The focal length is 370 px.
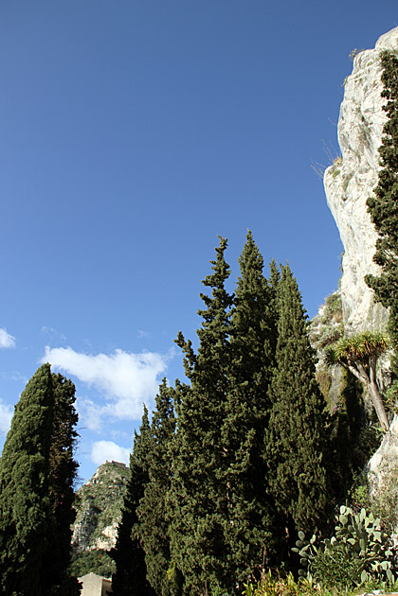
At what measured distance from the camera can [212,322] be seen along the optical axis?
15.7 meters

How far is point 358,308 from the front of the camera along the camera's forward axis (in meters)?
23.0

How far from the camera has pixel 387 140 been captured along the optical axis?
43.7 ft

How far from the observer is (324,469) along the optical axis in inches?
484

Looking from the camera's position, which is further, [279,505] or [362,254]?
[362,254]

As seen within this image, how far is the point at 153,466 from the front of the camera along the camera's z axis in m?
20.8

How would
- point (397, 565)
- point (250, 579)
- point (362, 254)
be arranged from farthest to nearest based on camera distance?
point (362, 254) → point (250, 579) → point (397, 565)

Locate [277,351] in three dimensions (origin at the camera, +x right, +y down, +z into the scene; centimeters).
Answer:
(328, 225, 1554)

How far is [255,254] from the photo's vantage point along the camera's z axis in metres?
20.4

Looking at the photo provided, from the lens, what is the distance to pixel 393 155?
12961 mm

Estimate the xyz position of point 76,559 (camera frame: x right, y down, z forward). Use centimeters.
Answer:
(-1414, 3019, 4269)

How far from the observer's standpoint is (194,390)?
1458 cm

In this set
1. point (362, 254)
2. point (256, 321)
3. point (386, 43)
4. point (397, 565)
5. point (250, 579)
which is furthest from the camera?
point (386, 43)

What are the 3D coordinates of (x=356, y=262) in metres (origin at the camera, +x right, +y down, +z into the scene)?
(10.77, -2.43, 25.30)

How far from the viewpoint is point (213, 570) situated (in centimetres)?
1202

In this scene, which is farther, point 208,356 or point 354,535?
point 208,356

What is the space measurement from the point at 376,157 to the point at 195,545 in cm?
2406

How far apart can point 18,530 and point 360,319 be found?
64.5ft

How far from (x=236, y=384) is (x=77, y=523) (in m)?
42.9

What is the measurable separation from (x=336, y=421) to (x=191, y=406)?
24.3 ft

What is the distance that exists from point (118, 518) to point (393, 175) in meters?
46.3

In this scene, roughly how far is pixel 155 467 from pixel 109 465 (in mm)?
43198
